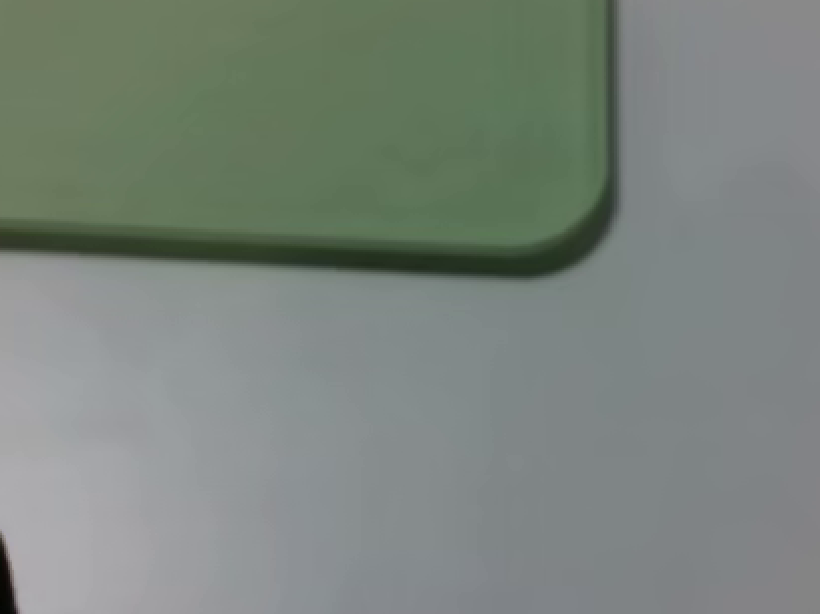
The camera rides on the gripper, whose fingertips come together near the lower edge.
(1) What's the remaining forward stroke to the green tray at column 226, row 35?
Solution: Roughly 0.292m
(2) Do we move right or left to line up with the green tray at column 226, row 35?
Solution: Left
